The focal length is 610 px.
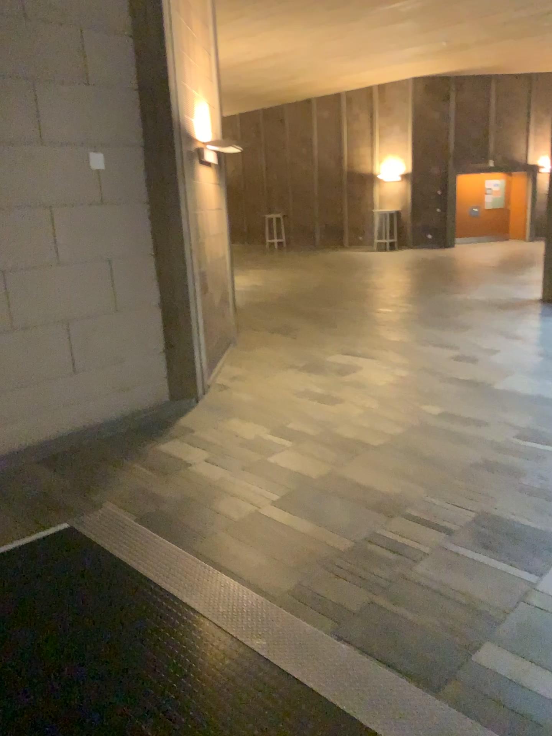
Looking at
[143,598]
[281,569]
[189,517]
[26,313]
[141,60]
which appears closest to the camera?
[143,598]

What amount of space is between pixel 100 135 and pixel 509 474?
3.56m

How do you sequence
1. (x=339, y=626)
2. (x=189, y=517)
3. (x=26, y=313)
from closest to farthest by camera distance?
(x=339, y=626) < (x=189, y=517) < (x=26, y=313)

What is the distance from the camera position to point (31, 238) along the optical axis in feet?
13.5

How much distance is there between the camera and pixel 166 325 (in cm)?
499

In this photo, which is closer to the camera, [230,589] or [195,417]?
[230,589]

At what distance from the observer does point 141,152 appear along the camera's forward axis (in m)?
4.64

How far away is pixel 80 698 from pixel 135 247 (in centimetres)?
339

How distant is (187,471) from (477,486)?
5.69ft

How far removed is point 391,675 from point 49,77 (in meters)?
4.02

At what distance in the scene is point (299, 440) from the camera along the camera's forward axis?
4219 millimetres

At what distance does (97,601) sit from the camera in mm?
2533

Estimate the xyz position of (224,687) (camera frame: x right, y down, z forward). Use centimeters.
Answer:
(-17, 110, 206)

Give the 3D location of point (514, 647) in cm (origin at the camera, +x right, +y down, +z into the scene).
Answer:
(87, 104, 221)

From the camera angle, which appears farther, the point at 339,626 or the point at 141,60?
the point at 141,60

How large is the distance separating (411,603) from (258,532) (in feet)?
2.90

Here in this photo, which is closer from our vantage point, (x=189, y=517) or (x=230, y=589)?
(x=230, y=589)

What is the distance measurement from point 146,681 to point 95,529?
3.95 ft

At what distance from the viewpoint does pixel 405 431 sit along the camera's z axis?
4.27 metres

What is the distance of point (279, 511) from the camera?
3.27 metres

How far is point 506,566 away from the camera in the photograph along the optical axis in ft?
8.82

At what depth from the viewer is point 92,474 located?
3.86 meters

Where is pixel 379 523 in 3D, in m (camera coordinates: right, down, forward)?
(0.53, 0.83, 3.11)
